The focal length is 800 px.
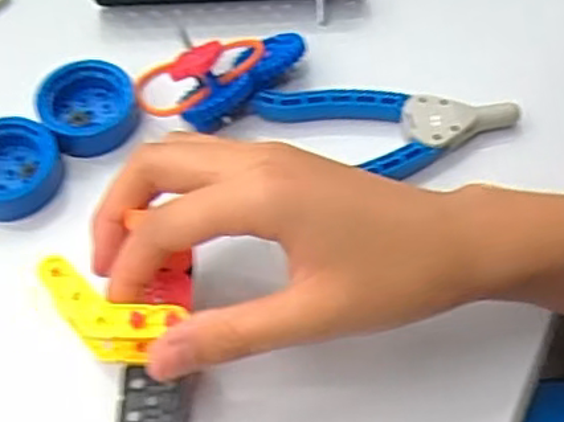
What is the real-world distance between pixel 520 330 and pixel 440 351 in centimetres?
3.7

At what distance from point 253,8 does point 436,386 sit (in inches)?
9.32

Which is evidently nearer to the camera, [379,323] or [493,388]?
[379,323]

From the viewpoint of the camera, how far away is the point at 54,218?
37.8 centimetres

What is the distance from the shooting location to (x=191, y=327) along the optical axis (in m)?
0.277

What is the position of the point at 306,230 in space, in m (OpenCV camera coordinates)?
(0.008, 0.007, 0.275)

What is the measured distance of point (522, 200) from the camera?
325mm

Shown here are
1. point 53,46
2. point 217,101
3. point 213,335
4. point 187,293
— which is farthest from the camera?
point 53,46

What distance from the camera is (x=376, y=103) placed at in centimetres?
40.2

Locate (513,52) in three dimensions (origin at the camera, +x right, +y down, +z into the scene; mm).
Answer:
(133, -91, 456)

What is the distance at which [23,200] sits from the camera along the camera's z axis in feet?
1.226

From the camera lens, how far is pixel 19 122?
384 mm

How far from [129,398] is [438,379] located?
12.8cm

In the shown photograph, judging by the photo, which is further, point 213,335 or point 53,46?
point 53,46

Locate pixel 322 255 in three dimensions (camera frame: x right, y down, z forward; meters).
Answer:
(0.014, 0.016, 0.276)

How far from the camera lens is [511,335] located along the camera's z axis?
34.3 centimetres

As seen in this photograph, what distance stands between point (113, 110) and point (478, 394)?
224 millimetres

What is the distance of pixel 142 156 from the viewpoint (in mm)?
296

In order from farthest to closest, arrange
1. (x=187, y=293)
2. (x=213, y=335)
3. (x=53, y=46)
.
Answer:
(x=53, y=46) > (x=187, y=293) > (x=213, y=335)

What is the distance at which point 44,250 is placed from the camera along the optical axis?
1.226 ft

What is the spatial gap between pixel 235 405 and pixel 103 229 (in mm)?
91

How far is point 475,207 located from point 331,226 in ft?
0.222
